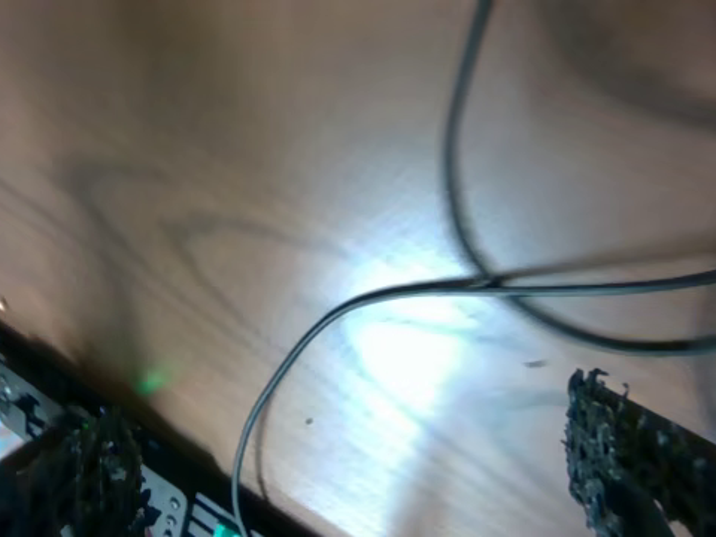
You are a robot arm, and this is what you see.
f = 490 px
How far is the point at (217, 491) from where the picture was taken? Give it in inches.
Depth: 13.6 inches.
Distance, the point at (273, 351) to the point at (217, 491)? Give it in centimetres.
Somewhere around 13.1 centimetres.
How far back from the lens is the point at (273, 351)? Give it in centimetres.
I'd estimate 29.6 centimetres.
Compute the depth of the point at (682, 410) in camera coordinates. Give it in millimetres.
Looks like 217 millimetres.
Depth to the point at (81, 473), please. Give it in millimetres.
I'd say 74 millimetres.
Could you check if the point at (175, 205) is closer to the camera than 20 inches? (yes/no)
Yes
